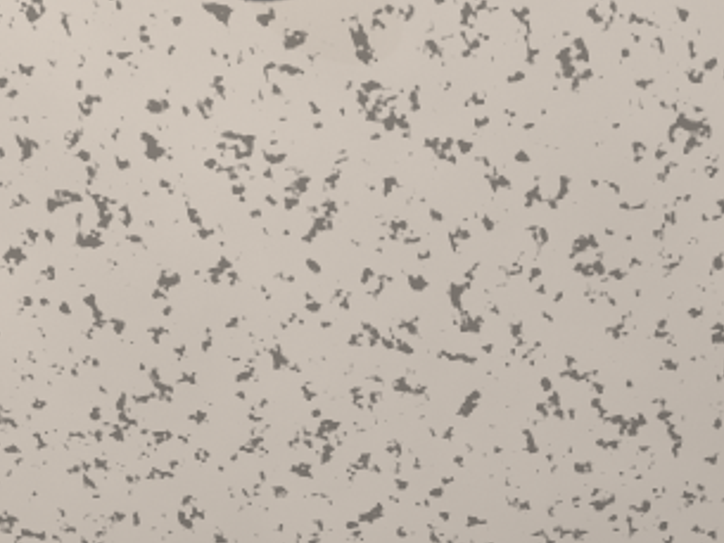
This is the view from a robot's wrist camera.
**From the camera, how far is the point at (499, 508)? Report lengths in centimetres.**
31.5 cm.

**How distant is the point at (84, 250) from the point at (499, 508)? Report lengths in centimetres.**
12.2 cm.

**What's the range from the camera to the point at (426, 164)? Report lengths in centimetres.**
28.2 cm.

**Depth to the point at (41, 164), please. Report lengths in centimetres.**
29.4 cm.

